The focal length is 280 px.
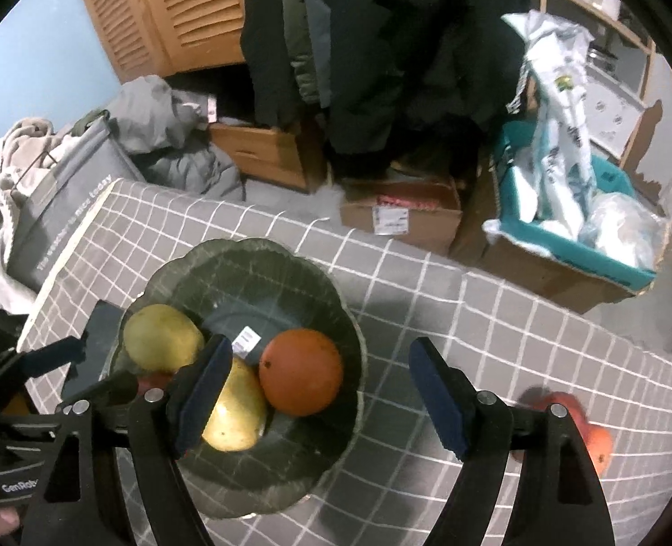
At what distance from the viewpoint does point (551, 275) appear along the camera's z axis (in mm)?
345

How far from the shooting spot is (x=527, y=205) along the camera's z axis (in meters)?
0.352

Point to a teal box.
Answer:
(596,260)

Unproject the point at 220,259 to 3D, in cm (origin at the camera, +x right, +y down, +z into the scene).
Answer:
(-12.5, -1.4, 28.3)

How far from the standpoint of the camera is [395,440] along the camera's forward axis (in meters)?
0.179

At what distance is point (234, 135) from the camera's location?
70.4cm

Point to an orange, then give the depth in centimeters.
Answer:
(302, 371), 17.6 centimeters

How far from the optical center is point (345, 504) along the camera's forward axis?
0.516 ft

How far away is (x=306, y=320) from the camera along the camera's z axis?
24.4 centimetres

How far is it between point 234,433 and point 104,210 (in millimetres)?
434

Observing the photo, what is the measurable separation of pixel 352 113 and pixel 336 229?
212 mm

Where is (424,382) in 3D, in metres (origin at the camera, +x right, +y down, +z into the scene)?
(0.034, 0.041, 0.096)

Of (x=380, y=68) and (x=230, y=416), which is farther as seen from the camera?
(x=380, y=68)

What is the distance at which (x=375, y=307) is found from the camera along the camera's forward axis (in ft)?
0.795

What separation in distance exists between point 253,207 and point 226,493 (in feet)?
0.997

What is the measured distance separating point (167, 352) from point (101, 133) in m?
0.436

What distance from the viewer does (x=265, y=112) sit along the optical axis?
462 millimetres

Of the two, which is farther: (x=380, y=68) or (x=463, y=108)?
(x=463, y=108)

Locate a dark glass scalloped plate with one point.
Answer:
(241, 259)
